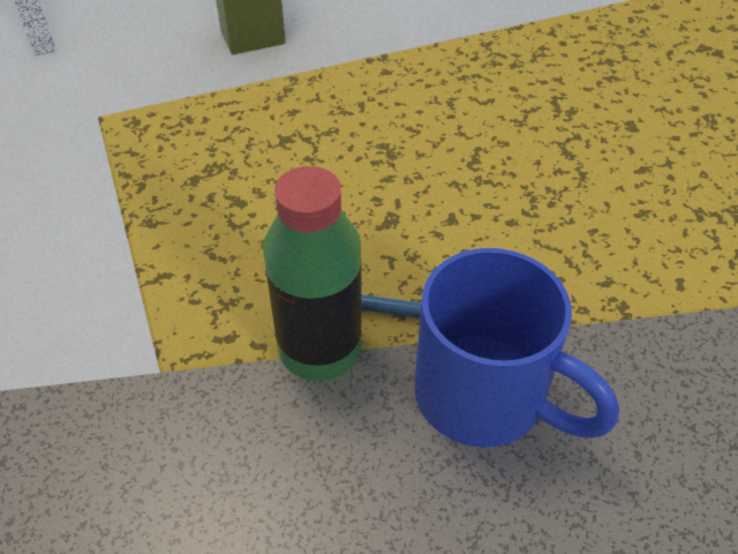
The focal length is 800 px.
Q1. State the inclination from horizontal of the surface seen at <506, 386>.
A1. ~90 degrees

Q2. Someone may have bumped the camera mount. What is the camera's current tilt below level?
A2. ~50 degrees

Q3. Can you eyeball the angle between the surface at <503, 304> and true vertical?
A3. ~0 degrees

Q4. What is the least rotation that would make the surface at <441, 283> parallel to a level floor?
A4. ~90 degrees

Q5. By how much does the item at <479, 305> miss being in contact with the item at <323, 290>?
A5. ~3 cm

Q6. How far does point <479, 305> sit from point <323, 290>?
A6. ~10 cm

